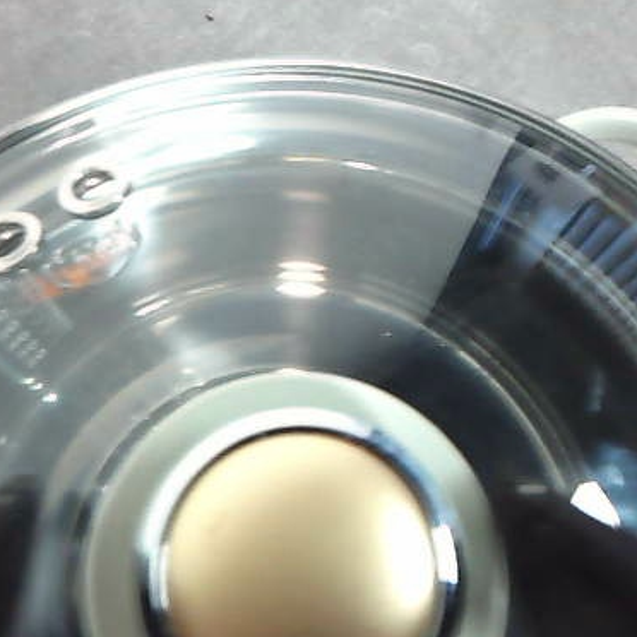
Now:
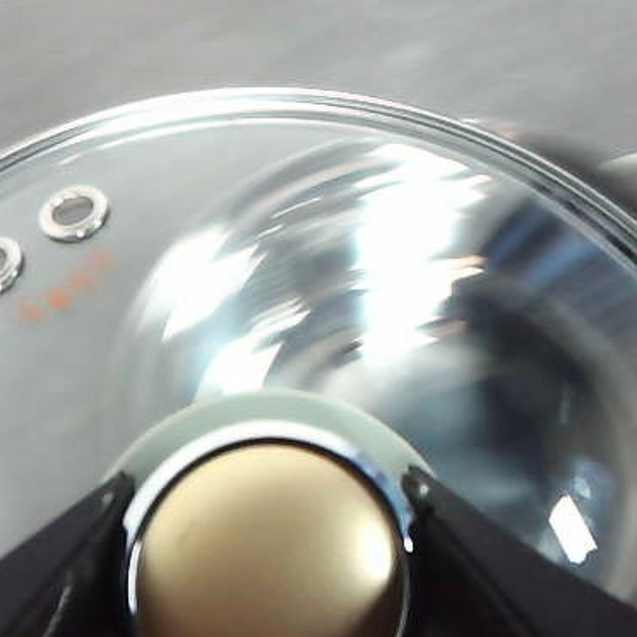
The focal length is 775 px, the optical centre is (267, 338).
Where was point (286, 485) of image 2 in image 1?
moved
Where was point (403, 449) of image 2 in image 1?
moved
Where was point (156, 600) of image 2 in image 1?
moved
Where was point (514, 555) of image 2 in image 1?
on the gripper
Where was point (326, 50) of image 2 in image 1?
out of view
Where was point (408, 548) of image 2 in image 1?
on the gripper
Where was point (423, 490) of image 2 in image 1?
on the gripper
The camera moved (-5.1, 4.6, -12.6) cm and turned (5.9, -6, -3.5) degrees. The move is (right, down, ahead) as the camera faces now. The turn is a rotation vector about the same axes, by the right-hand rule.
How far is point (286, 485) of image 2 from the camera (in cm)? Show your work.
Same point in image 1: it moved, so can't triangulate
Depth: about 10.7 cm
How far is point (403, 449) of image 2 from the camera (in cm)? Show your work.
Same point in image 1: it moved, so can't triangulate
Depth: about 13.9 cm
